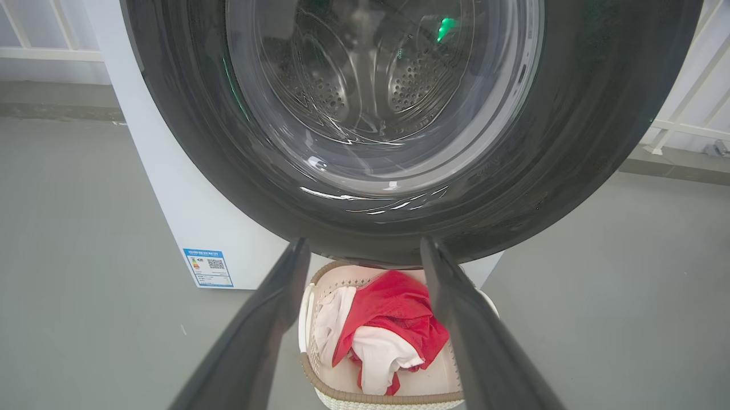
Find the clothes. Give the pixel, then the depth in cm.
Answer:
(393, 319), 45.2 cm

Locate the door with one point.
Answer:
(571,142)

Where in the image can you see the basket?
[311, 369]

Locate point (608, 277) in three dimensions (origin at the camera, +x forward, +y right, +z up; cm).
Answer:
(82.9, 75.6, -18.9)

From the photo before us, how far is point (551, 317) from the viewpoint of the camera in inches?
26.14

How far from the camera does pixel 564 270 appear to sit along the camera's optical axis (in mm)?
813

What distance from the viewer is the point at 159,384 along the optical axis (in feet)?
1.348

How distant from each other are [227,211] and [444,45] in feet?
1.285

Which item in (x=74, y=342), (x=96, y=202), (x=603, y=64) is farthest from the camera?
(x=96, y=202)

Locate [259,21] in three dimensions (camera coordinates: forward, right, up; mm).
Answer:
(298, -117, 217)

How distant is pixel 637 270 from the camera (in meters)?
0.884

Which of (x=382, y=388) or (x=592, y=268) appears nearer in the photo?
(x=382, y=388)

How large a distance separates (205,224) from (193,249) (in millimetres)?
70

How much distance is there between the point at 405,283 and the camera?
49.8 cm

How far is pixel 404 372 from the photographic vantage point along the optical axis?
0.495 metres

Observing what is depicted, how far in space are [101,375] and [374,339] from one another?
430mm

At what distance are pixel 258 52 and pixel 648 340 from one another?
41.69 inches

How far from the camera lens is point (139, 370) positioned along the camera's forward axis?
41.8cm

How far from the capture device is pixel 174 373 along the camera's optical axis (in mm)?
426

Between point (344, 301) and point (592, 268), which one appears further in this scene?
point (592, 268)
